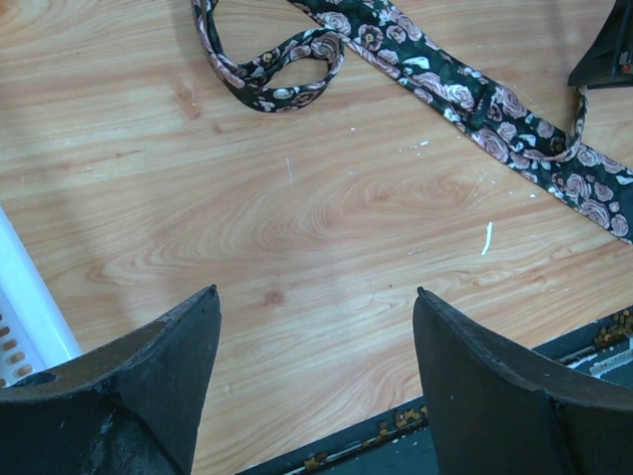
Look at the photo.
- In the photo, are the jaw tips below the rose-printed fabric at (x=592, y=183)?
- yes
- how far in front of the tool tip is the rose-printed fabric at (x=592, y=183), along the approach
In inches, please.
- around 9.8 inches
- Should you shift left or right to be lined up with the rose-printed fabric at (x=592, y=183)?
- right
